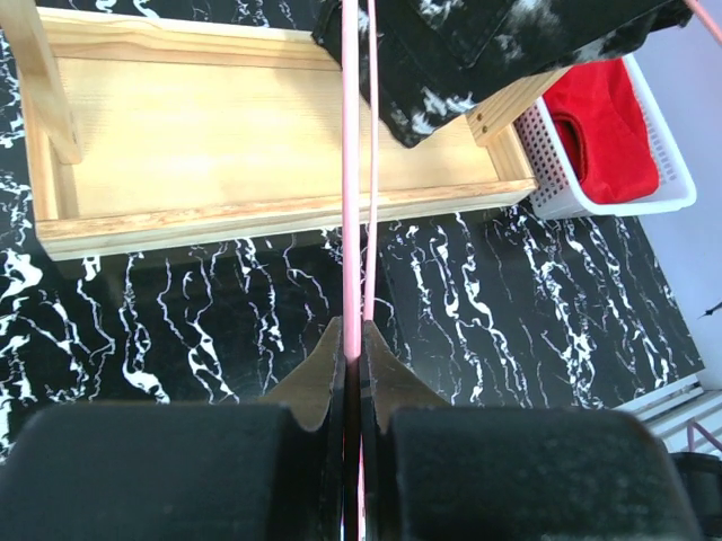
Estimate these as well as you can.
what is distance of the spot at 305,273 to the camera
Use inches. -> 19 inches
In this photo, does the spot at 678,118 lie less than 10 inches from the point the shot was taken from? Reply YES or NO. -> NO
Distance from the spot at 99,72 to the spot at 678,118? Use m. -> 0.83 meters
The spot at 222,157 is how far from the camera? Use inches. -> 19 inches
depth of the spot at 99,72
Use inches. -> 18 inches
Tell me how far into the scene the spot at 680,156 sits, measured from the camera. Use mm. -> 665 millimeters
